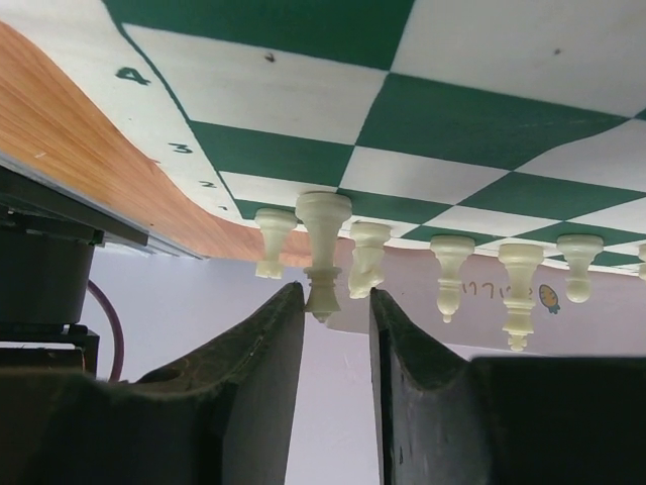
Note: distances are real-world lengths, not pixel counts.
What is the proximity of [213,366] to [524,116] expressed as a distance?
69 mm

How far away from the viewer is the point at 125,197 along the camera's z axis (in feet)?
0.68

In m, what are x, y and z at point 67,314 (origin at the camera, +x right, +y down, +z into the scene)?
(-0.147, 0.042, 0.258)

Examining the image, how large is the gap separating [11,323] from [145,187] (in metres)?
0.13

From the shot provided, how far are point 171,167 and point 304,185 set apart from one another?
41 millimetres

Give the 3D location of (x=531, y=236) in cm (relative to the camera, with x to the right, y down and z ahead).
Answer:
(8.3, -0.2, 16.7)

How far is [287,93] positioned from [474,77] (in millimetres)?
31

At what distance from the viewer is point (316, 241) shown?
14.9 centimetres

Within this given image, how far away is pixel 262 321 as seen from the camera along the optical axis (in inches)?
4.24

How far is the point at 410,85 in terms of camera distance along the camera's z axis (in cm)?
6.5

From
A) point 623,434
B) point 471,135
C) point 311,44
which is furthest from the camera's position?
point 471,135

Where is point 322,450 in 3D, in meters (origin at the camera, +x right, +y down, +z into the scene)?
(0.000, 0.273, 0.570)

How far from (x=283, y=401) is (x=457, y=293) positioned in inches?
4.03

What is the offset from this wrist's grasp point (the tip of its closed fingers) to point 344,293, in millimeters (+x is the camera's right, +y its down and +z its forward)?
(8, 10, 84)

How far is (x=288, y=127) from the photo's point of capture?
3.58 inches

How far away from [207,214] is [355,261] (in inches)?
3.31

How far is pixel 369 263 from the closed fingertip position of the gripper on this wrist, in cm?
3.9

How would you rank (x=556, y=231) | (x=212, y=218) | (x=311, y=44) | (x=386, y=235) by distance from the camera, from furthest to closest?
1. (x=212, y=218)
2. (x=386, y=235)
3. (x=556, y=231)
4. (x=311, y=44)

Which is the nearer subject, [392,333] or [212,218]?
[392,333]

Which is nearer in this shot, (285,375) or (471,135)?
(471,135)

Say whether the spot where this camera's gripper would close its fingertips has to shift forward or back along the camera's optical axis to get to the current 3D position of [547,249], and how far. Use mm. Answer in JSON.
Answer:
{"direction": "forward", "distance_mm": 37}

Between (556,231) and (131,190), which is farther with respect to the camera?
(131,190)

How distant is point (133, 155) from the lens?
0.13 metres

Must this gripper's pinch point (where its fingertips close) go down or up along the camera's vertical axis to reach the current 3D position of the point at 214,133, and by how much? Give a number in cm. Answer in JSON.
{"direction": "up", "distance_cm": 4.2}

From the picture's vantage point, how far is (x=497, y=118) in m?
0.07

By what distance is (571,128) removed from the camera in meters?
0.07

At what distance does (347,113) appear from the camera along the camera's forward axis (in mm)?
80
